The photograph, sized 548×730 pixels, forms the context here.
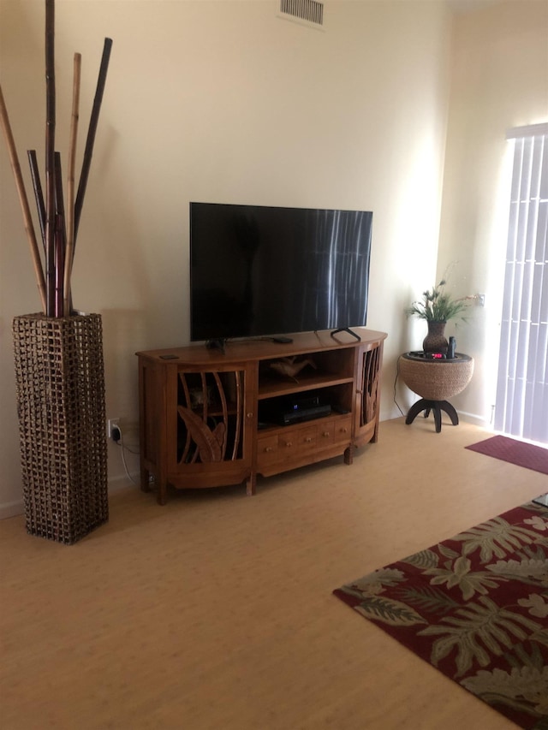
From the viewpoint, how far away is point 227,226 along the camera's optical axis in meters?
3.00

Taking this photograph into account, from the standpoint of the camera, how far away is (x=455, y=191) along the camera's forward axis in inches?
176

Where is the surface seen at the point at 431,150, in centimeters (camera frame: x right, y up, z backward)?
(114, 156, -439)

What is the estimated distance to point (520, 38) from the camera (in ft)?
13.1

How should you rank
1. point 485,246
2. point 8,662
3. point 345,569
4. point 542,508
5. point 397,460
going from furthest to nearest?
point 485,246 → point 397,460 → point 542,508 → point 345,569 → point 8,662

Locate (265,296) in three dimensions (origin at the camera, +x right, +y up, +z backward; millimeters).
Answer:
(-43, 366, -3227)

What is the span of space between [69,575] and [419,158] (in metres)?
3.53

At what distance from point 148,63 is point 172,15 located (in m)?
0.27

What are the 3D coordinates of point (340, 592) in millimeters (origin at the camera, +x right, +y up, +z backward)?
(250, -857, -2275)

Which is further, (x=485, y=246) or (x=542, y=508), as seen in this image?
(x=485, y=246)

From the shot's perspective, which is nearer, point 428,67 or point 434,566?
point 434,566

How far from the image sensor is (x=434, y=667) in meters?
1.90

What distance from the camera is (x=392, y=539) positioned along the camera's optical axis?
2.69m

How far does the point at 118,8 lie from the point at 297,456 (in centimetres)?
236

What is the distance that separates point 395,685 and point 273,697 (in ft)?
1.23

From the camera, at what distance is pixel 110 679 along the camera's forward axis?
5.97 feet

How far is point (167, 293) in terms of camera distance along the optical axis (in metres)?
3.17

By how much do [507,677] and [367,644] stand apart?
0.43 m

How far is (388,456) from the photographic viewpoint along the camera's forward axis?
3.74 m

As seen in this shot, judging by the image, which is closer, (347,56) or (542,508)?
(542,508)

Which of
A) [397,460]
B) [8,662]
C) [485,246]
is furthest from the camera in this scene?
[485,246]

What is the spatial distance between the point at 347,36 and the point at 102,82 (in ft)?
6.14

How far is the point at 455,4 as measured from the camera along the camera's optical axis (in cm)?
420
